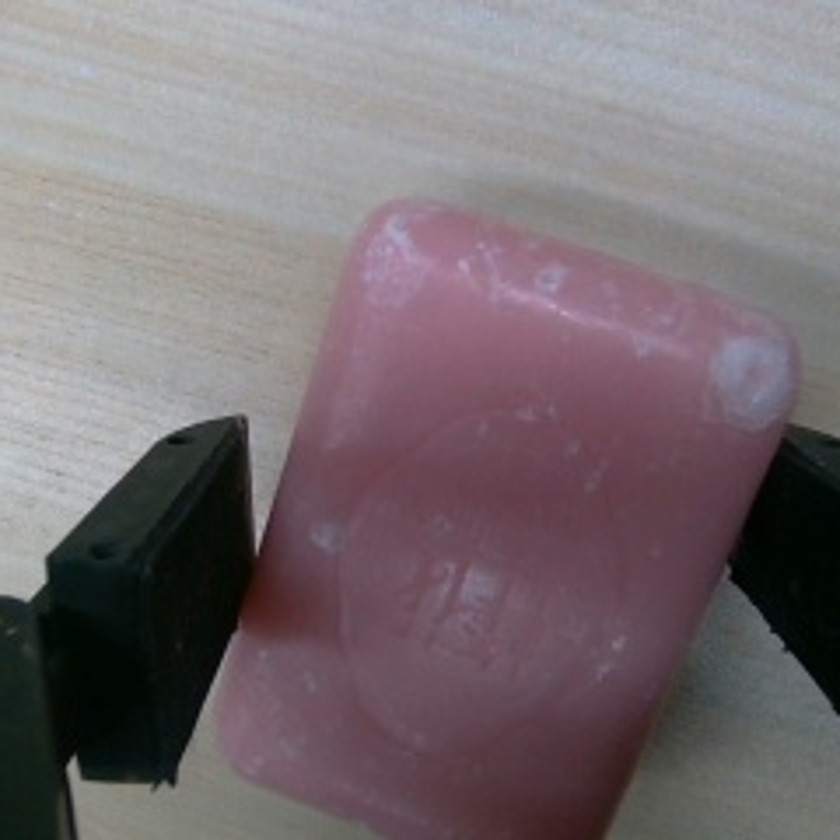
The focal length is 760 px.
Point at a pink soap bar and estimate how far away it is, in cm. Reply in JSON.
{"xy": [551, 393], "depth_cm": 8.1}
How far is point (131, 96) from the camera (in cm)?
11.2
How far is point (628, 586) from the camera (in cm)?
8.4
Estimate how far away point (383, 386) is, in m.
0.084
